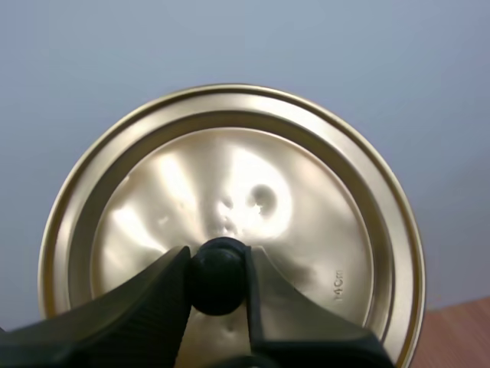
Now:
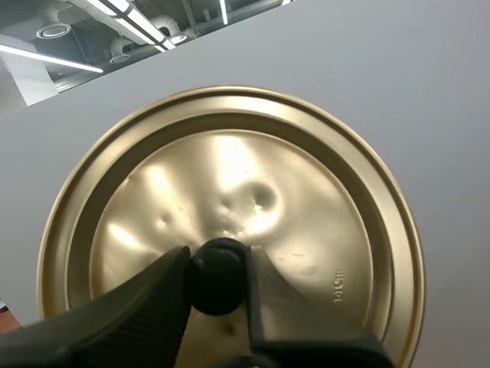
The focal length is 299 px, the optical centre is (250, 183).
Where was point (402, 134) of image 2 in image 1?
[398, 26]
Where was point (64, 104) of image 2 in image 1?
out of view
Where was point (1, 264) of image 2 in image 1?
out of view
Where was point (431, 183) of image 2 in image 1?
[415, 96]
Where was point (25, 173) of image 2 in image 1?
out of view
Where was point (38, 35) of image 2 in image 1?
out of view
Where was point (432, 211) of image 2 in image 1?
[408, 131]
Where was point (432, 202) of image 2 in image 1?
[411, 119]
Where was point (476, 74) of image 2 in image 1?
out of view
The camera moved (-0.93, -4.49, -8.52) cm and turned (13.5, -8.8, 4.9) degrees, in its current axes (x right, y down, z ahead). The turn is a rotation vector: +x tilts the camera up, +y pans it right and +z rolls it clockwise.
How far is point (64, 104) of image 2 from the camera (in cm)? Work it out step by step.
Same point in image 1: out of view, so can't triangulate
Depth by eye ~ 40.0 cm
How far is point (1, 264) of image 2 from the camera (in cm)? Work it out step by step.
Same point in image 1: out of view, so can't triangulate
Depth by eye ~ 47.8 cm
